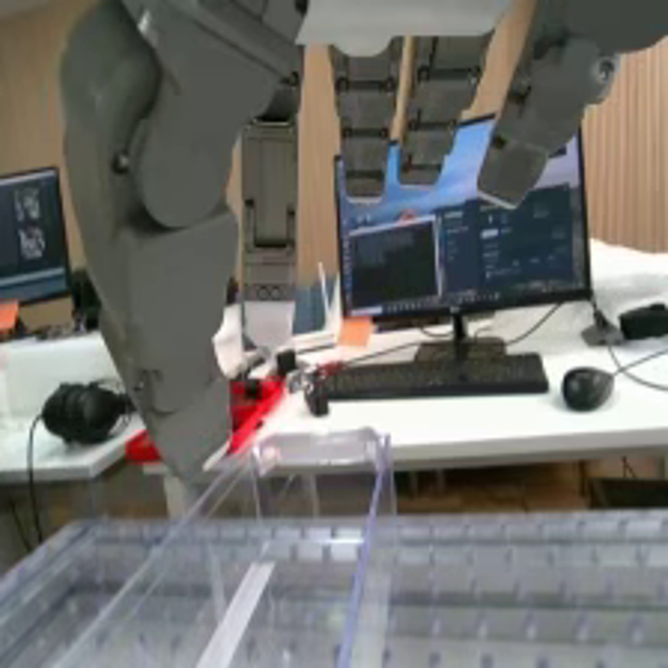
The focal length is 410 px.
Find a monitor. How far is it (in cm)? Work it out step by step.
Position in the image: (442, 249)
Edges: (341, 226), (584, 207)
Span in the image = sqrt((584 - 341)^2 + (226 - 207)^2) = 244 px
Real span ≈ 52.5 cm
Depth = focal length * real span / span in the image = 410 * 52.5 / 244 = 88.2 cm
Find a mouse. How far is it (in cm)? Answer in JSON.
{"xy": [583, 392], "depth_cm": 58.8}
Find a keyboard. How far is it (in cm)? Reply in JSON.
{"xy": [514, 374], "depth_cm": 72.2}
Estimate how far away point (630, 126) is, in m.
2.097
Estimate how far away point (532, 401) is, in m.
0.654
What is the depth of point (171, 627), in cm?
20.9
